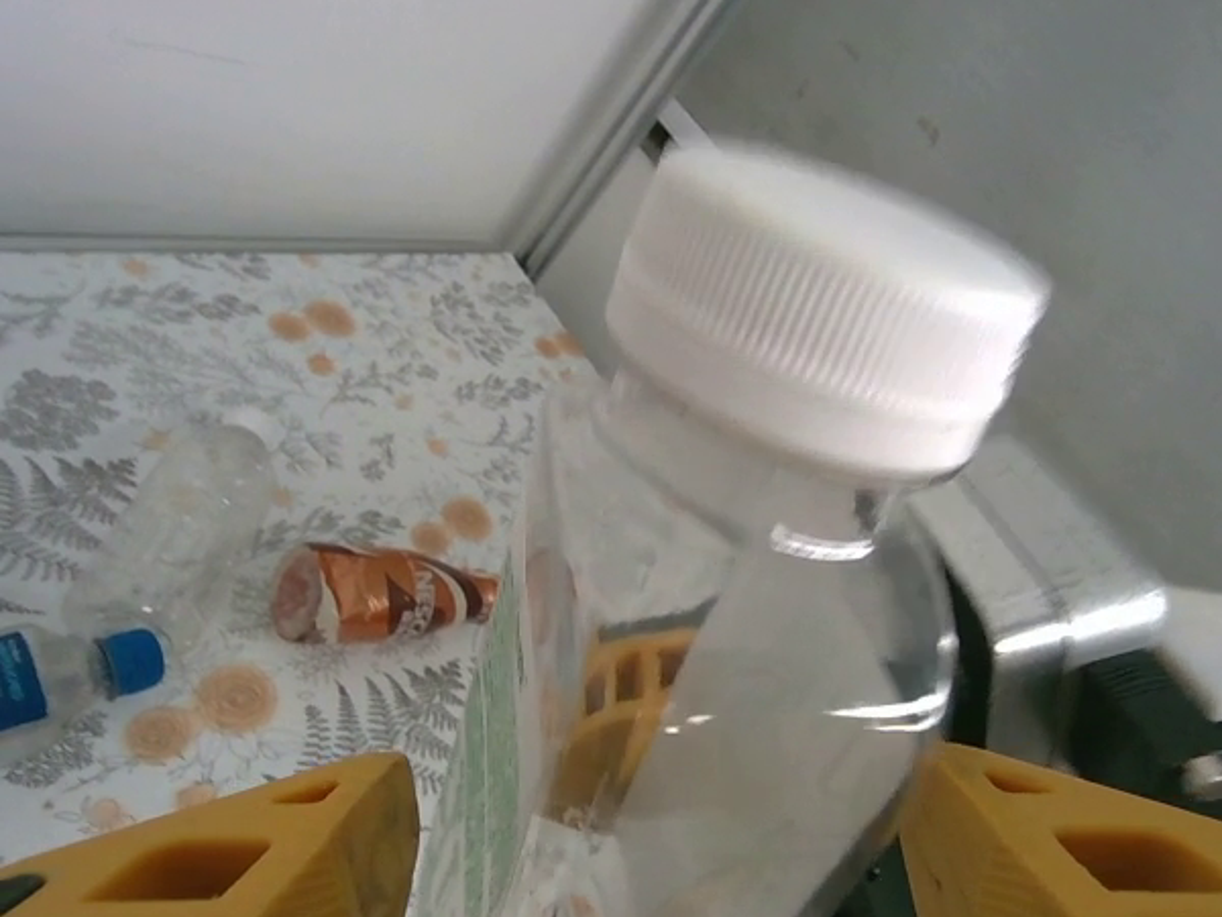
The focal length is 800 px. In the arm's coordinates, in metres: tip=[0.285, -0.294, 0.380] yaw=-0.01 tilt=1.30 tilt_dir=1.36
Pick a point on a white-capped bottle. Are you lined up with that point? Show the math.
White-capped bottle: at (760, 673)
Spot straight below the gripper: (659, 788)
Error right in the image ≈ -0.006 m (measured parallel to the ground, though from here the point appears right of the landing spot)
Error up in the image ≈ 0.000 m
Image right, in the arm's axes = (cos(yaw), sin(yaw)) = (cos(-0.01), sin(-0.01)) = (1.000, -0.010)
Image up, in the arm's axes = (-sin(yaw), cos(yaw)) = (0.010, 1.000)
Move = error right × image right + error up × image up = -0.006 × (1.000, -0.010) + 0.000 × (0.010, 1.000) = (-0.006, 0.000) m
Goal = tip + move = (0.285, -0.294) + (-0.006, 0.000) = (0.279, -0.294) m
Distance to move = √((-0.006)² + 0.000²) = 0.006 m
Lined up (within 0.02 m)? 0.006 < 0.02, so yes
